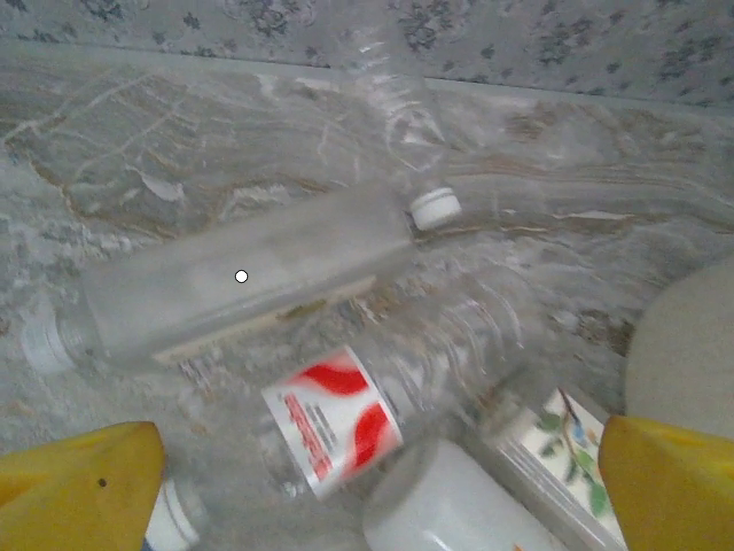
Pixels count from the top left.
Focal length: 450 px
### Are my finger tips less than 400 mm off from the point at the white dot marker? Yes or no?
Yes

